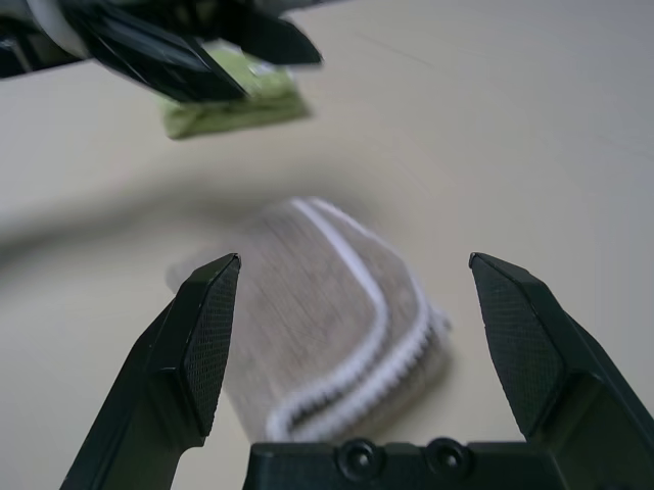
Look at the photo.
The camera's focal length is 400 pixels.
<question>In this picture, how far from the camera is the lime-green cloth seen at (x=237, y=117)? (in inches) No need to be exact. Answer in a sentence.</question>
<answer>The lime-green cloth seen at (x=237, y=117) sits 17 inches from the camera.</answer>
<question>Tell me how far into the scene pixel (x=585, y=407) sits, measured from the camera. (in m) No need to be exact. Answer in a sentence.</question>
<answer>From the lens, pixel (x=585, y=407) is about 0.08 meters away.</answer>
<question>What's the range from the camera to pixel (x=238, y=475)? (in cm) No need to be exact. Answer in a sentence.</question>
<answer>The estimated depth of pixel (x=238, y=475) from the camera is 25 centimeters.</answer>
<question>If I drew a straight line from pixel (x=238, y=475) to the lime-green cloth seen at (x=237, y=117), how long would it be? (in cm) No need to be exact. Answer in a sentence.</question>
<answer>As the crow flies, pixel (x=238, y=475) to the lime-green cloth seen at (x=237, y=117) is 34 centimeters.</answer>
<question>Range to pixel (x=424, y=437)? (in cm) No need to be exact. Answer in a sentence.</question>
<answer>Pixel (x=424, y=437) lies at roughly 25 centimeters from the camera.</answer>
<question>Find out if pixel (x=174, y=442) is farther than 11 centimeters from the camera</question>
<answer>no</answer>
